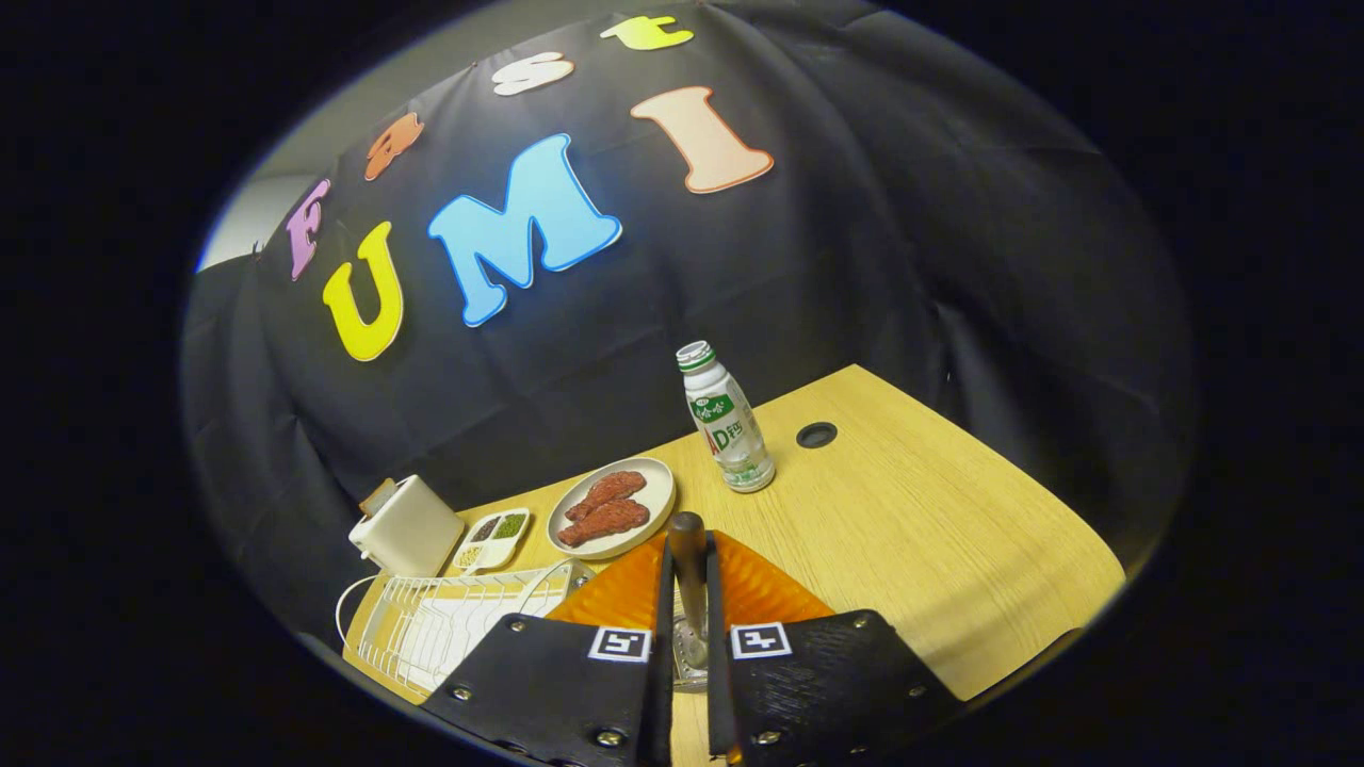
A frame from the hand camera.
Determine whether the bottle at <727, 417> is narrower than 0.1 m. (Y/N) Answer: Y
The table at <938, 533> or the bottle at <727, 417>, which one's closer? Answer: The table
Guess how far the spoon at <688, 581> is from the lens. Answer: Around 0.119 m
